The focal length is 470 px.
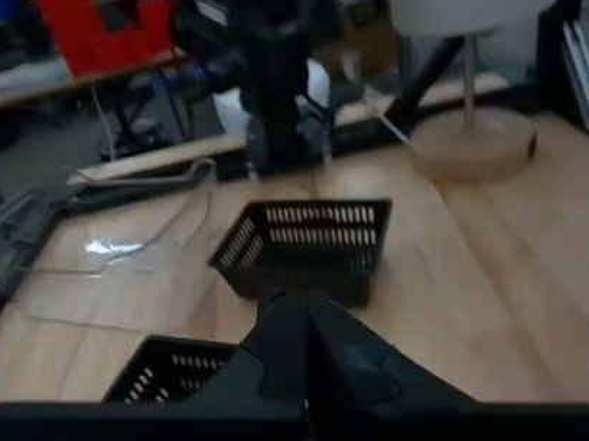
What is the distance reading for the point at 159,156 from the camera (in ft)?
2.74

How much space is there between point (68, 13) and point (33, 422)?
2435 millimetres

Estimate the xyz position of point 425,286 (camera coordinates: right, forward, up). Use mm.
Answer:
(121, 440, -61)

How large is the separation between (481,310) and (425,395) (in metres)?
0.37

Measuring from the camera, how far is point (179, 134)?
2950 millimetres

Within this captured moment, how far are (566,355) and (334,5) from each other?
35.4cm

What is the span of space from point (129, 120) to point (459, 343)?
329.9 cm

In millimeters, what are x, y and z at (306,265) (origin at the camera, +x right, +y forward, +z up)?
(12, 502, -49)

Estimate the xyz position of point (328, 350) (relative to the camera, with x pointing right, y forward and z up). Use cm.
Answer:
(0.6, 7.7, -2.2)

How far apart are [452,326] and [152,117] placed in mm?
3220

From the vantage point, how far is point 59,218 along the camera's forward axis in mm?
702

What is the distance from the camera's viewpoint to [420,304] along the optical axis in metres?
0.42

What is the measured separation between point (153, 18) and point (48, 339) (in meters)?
2.02

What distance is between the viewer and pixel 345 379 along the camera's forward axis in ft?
0.23

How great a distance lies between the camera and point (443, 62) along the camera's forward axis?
0.64m

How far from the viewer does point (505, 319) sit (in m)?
0.39

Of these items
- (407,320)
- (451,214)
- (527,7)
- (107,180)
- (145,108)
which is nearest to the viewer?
(407,320)

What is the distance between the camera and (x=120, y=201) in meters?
0.71

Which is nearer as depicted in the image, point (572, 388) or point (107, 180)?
point (572, 388)

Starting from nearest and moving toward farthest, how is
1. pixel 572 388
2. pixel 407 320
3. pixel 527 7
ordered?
pixel 572 388 < pixel 407 320 < pixel 527 7

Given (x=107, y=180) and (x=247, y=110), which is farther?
(x=107, y=180)

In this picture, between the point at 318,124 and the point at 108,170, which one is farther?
the point at 108,170

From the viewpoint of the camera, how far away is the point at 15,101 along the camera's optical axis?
208.6 centimetres
